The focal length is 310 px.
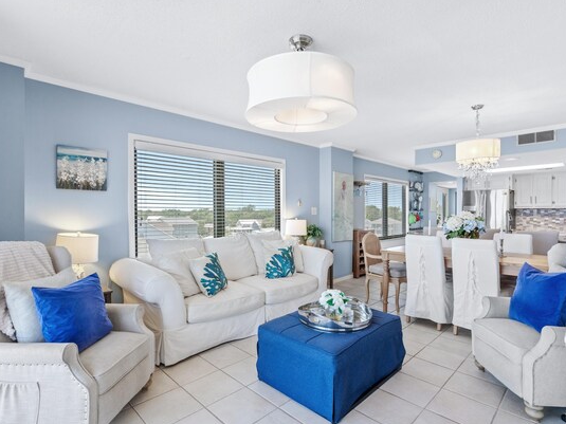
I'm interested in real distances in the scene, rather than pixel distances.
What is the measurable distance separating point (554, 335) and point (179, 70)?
10.5 feet

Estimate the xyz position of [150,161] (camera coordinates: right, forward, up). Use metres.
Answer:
(-1.50, 3.47, 0.58)

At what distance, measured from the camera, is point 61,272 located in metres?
2.18

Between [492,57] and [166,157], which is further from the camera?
[166,157]

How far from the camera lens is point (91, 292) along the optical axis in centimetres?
200

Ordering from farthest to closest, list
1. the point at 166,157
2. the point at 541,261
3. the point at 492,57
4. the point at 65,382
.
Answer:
the point at 166,157 → the point at 541,261 → the point at 492,57 → the point at 65,382

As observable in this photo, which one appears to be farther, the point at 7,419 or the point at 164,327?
the point at 164,327

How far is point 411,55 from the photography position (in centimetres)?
230

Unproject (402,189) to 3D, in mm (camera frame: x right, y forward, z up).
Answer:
(3140, 8055, 584)

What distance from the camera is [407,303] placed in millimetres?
3456

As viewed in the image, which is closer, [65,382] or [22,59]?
[65,382]

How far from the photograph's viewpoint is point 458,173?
22.0ft

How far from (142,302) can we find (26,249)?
98 centimetres

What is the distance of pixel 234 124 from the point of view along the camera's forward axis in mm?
4126

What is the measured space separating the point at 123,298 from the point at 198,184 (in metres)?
1.56

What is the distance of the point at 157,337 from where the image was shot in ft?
8.31

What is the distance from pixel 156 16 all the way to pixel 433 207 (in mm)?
8896

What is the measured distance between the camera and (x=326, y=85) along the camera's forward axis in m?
1.54

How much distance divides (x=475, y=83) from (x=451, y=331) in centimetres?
248

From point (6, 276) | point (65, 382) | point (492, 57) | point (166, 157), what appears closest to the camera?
point (65, 382)

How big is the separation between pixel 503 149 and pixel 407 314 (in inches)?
121

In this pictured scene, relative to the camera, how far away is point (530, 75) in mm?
2628

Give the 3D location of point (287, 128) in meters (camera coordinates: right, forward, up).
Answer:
(0.03, 2.09, 0.57)
